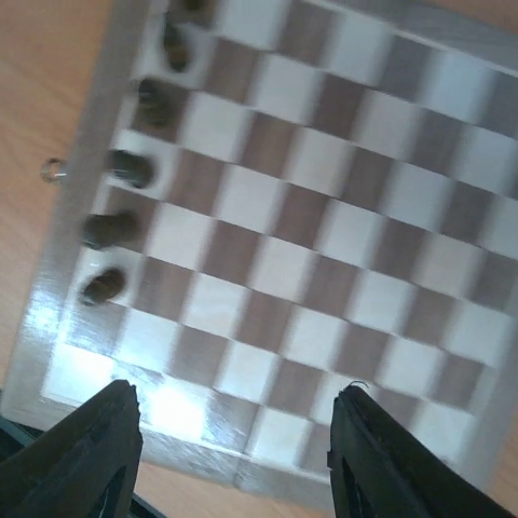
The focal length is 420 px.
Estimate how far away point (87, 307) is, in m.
0.23
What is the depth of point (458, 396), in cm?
24.4
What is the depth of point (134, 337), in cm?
23.5
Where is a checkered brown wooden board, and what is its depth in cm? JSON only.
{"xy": [351, 205], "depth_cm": 23.0}
